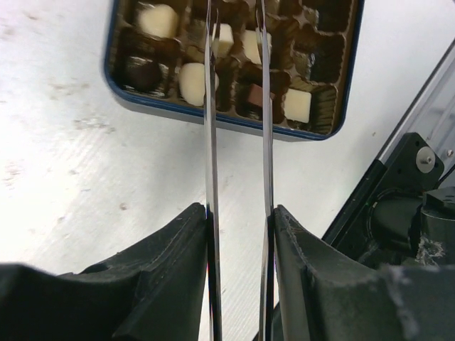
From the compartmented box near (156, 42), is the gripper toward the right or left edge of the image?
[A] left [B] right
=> B
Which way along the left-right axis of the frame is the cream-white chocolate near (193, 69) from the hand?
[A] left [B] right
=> A
